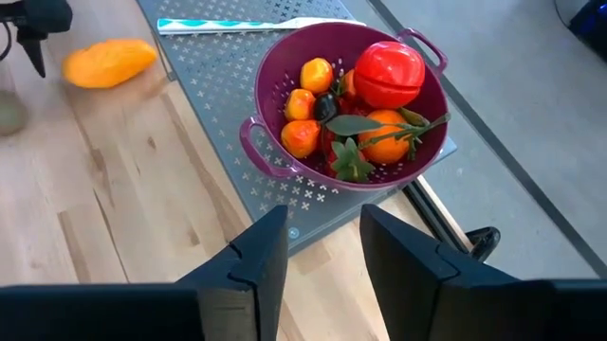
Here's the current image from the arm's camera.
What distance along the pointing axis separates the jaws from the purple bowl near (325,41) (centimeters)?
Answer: 19.9 cm.
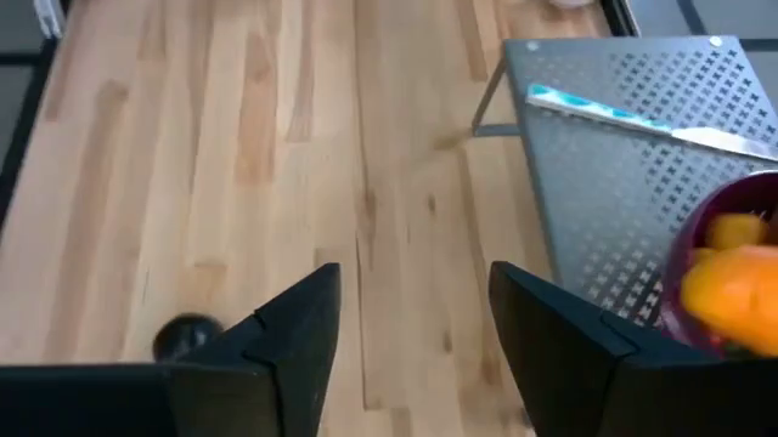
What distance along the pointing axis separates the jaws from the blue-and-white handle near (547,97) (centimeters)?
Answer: 22.8 cm.
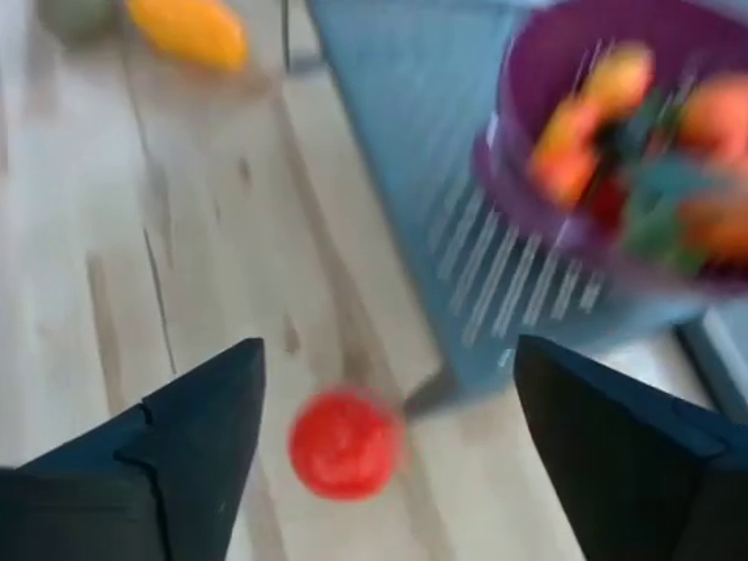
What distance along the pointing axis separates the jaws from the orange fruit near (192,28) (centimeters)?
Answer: 34.9 cm.
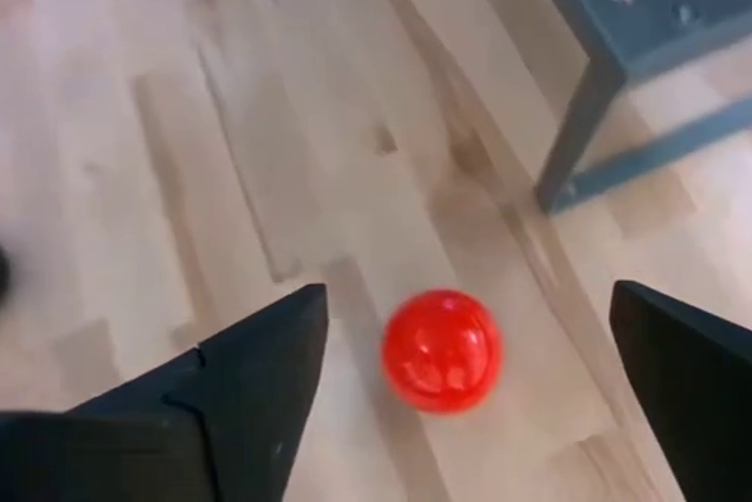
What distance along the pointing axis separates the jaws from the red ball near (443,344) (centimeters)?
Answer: 8.0 cm.
